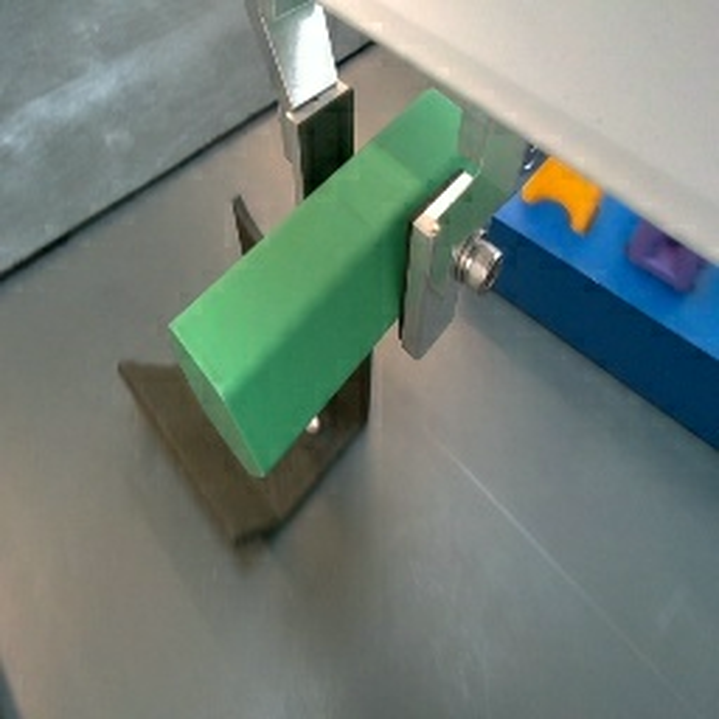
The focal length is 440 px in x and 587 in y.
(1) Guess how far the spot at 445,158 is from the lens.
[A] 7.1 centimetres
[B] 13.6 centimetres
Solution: [B]
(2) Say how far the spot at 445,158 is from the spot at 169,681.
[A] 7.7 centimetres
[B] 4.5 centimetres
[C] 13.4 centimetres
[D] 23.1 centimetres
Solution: [D]
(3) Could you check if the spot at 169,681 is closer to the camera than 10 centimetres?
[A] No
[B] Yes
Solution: [A]
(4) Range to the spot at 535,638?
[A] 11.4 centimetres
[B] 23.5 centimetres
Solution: [B]
